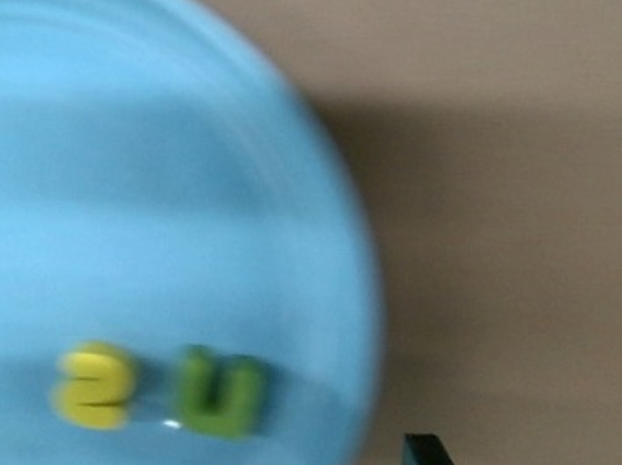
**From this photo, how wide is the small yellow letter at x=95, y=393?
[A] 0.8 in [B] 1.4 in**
A

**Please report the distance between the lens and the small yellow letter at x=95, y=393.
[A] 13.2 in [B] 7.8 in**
B

